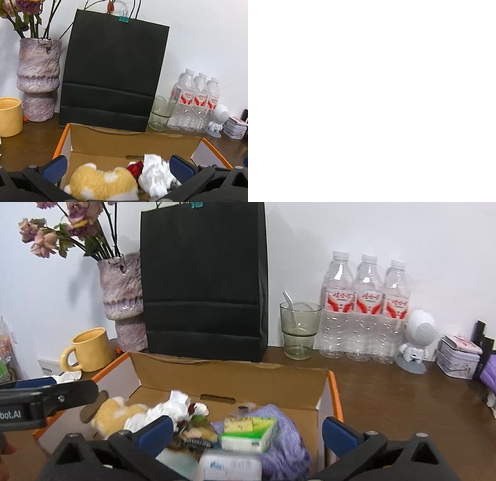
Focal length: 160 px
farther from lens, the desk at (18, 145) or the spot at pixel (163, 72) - the spot at pixel (163, 72)
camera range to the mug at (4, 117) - 301 mm
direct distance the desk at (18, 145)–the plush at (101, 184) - 240 mm
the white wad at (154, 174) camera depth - 207 mm
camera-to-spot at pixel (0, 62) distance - 449 mm
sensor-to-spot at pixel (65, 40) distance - 457 mm
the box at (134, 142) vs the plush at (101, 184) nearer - the plush
